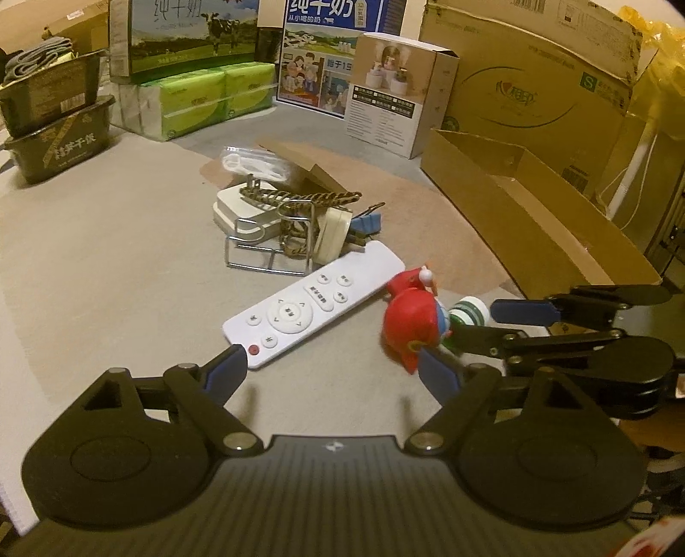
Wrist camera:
1. Camera distance of the big cardboard box at pixel <536, 85>? (in metres) Just the number. Answer 'absent' if you can't see it.
0.387
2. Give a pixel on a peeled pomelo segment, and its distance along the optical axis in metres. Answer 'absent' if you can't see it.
absent
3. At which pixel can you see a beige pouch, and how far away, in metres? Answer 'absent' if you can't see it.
absent
4. Tell me the distance from the viewpoint to the surface at <289, 71>. (in metres) Just the number.
0.571
5. For this image, determine the depth of the surface at <132, 484>. (in metres) Just the number.
0.040
